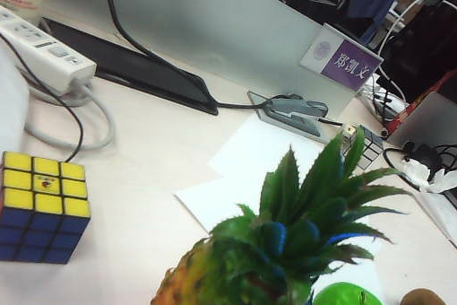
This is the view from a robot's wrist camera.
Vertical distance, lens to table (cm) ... 28.8
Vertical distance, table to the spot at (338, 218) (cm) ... 18.9
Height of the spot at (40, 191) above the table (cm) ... 5.9
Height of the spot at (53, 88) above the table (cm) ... 1.7
